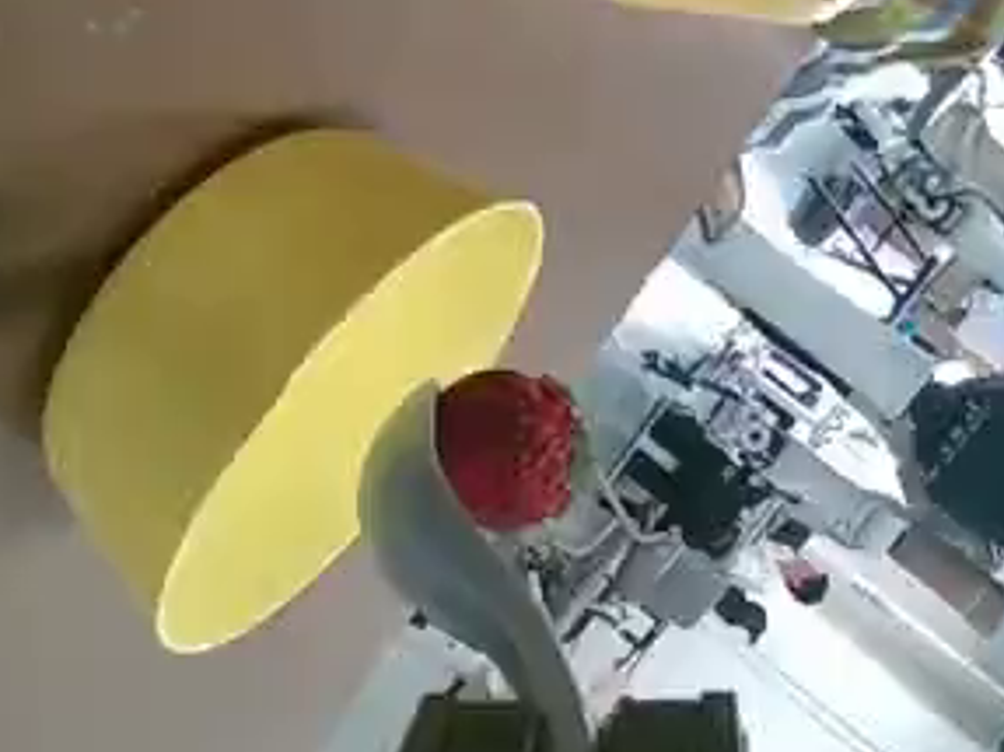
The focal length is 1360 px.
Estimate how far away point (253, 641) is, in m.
0.513
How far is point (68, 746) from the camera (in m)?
0.414
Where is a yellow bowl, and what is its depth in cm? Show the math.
Pixel: (330, 278)
Opposite edges: (113, 559), (420, 164)
Size in the image = √((420 − 113)² + (559 − 164)²) = 500 px
Actual size ≈ 9.5 cm
Depth = focal length × actual size / size in the image = 1360 × 9.5 / 500 = 25.8 cm
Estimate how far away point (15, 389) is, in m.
0.257
